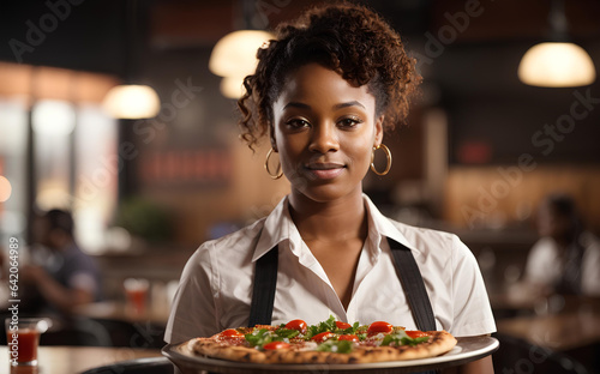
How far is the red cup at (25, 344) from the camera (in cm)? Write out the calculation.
Endpoints: (28, 318), (28, 365)
Physical size ≈ 14.7 cm
Size in pixels = 365 - 318 = 47 px
Focal length ≈ 740 px
Depth = focal length × physical size / size in pixels = 740 × 14.7 / 47 = 231.4 cm
